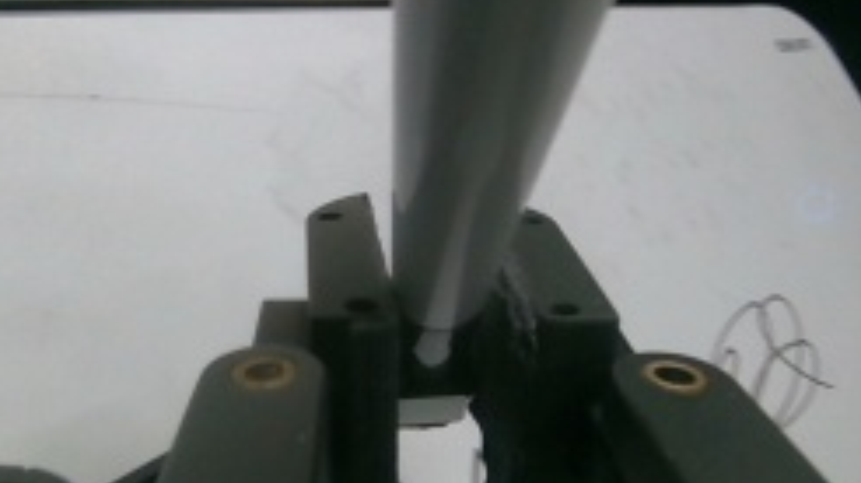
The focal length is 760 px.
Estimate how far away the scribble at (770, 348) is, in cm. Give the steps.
Physical span ~ 3.5 cm
Edge pixels: (735, 314), (815, 393)
Span in the image = sqrt((815 - 735)**2 + (393 - 314)**2) = 112 px
Distance from the camera = focal length * physical span / span in the image = 760 * 3.5 / 112 = 23.8 cm
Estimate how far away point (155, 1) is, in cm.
16.7
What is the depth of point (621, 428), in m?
0.08
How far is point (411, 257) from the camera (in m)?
0.09
